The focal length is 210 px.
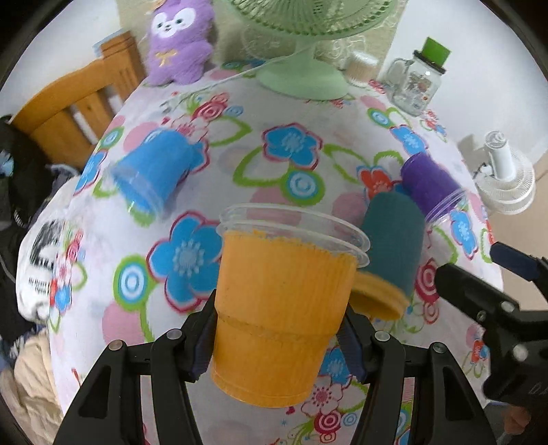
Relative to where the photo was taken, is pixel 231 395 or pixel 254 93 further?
pixel 254 93

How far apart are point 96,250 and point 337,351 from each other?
0.277 m

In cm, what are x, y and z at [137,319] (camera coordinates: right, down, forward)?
(-13.2, 7.7, 15.9)

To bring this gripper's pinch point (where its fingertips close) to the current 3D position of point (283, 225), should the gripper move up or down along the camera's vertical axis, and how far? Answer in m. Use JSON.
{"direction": "up", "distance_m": 0.039}

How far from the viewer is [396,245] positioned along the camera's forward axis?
146 millimetres

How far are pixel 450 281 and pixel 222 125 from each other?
29.3 centimetres

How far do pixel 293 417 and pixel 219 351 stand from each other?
136 mm

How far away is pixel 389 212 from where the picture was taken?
0.162 m

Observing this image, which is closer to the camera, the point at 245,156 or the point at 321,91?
the point at 245,156

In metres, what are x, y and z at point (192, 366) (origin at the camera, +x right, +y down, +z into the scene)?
(-0.030, 0.046, 0.062)

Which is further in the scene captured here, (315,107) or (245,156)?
(315,107)

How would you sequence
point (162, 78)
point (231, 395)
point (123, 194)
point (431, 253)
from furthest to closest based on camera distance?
point (162, 78) → point (431, 253) → point (123, 194) → point (231, 395)

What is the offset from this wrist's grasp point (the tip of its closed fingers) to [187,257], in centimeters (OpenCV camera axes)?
(-8.3, -1.7, 5.5)

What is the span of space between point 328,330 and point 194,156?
235mm

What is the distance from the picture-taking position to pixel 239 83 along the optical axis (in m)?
0.295

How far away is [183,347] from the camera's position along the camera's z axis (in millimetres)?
69

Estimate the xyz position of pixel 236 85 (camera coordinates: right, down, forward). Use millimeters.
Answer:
(-70, -267, 292)

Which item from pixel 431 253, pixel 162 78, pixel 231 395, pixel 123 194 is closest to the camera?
pixel 231 395

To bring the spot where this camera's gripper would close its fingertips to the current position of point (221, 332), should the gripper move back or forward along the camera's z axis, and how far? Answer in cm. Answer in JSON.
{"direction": "back", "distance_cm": 5.2}

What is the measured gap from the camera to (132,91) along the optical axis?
12.23 inches

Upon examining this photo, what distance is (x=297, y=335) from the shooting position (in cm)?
7.1

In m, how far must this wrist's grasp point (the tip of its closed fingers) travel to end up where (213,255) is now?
0.083

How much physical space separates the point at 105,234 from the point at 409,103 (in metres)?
0.546

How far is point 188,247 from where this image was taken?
18.9 cm

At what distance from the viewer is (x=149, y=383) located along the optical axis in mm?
137

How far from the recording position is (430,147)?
0.936ft

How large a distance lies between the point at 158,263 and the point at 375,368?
0.636ft
